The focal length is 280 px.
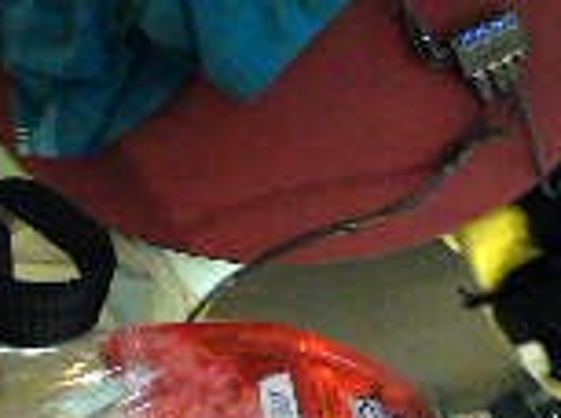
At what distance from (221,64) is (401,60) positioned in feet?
0.497

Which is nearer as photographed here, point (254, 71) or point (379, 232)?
point (254, 71)

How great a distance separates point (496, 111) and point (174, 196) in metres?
0.332

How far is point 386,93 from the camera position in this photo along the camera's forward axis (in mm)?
227

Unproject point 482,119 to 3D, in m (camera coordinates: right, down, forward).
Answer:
(0.193, -0.095, 0.225)

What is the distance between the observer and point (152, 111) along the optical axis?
22.9 centimetres

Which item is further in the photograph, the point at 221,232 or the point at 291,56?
the point at 221,232

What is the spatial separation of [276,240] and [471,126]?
8.98 inches

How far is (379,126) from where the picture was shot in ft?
0.782

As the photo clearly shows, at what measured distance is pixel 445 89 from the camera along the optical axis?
221 mm

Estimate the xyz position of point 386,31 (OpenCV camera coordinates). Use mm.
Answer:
(86, -156, 207)

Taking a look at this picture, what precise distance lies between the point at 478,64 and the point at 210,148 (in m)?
0.252

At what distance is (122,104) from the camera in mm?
214

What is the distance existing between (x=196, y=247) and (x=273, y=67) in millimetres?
196

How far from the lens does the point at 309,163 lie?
25.5 cm

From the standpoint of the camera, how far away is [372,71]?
0.725ft

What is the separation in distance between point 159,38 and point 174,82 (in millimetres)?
56

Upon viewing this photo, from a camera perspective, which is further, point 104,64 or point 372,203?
point 372,203

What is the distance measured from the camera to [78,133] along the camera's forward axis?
212mm

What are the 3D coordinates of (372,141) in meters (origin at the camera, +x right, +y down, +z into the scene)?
(0.082, -0.064, 0.244)

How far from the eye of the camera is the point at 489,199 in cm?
25.5
